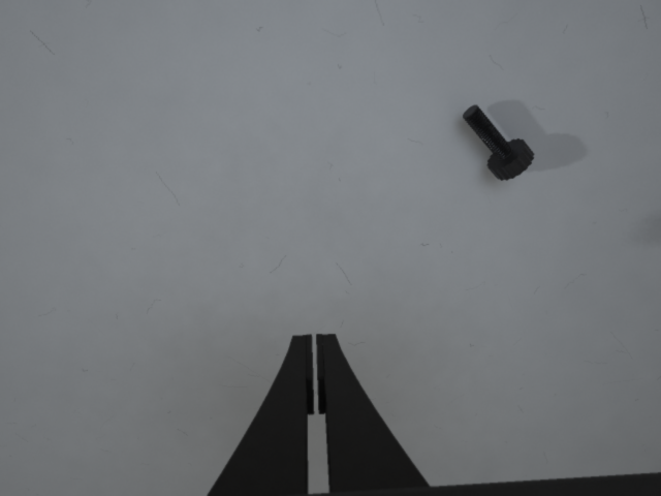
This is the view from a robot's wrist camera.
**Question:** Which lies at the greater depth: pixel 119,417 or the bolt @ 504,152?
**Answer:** pixel 119,417

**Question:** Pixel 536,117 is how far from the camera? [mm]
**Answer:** 136

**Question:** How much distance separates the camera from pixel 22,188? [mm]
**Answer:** 140

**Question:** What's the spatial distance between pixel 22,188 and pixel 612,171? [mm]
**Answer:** 224

